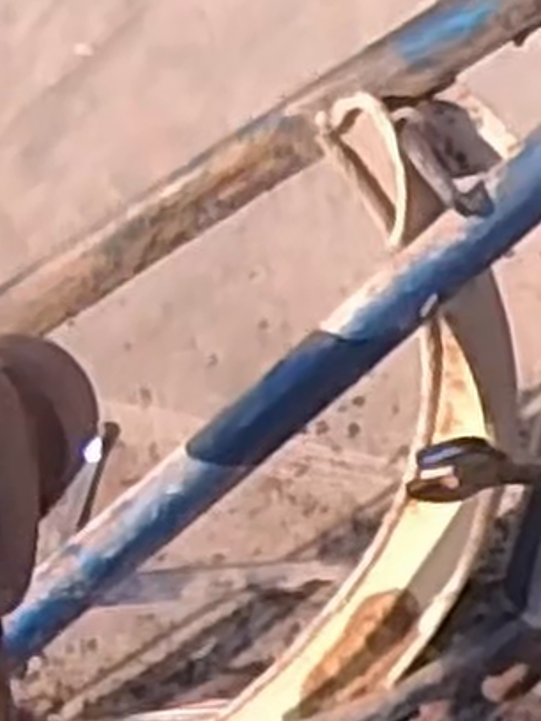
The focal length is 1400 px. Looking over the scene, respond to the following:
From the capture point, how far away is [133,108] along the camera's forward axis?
3.679 feet

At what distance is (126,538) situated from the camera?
0.37 metres

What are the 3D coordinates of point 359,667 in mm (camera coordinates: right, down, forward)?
(43, 147, 668)

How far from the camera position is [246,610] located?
904mm

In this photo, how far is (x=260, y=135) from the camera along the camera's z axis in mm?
391

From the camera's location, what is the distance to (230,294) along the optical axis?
1.05 m

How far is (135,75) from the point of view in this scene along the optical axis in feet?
3.76

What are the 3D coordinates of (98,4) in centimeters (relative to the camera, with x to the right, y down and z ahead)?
(-14.7, -30.3, 119.1)

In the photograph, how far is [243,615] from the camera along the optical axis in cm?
90.3

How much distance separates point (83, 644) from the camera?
88.8 centimetres

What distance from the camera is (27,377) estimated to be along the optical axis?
0.908 ft

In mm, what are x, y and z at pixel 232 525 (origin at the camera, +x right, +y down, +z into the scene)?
(-26, 111, 931)
